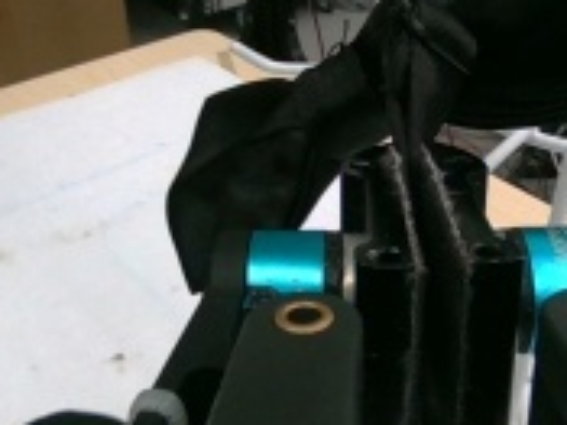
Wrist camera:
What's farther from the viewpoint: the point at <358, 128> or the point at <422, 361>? The point at <358, 128>
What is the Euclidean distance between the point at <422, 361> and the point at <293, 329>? Approximately 2.5 cm
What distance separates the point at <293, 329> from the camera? Approximately 6.9 cm
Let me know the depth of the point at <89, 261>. Approximately 45.5 cm
